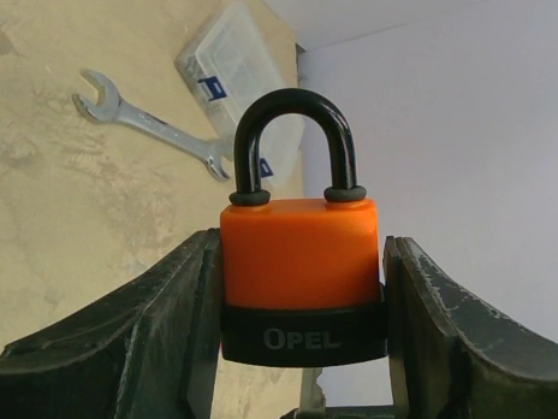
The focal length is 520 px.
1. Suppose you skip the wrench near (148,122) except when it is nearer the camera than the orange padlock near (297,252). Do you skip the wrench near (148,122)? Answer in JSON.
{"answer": "yes"}
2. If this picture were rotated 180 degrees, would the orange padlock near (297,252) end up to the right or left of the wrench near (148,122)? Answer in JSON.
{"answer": "left"}
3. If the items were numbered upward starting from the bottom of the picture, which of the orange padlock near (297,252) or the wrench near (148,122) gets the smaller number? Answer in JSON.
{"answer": "the orange padlock"}
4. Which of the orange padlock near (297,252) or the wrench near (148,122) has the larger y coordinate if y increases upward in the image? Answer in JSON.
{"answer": "the wrench"}
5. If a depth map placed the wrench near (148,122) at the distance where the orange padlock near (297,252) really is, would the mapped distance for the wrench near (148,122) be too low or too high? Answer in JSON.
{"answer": "too low"}
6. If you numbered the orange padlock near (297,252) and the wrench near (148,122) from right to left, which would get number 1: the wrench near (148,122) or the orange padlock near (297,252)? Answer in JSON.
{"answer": "the orange padlock"}
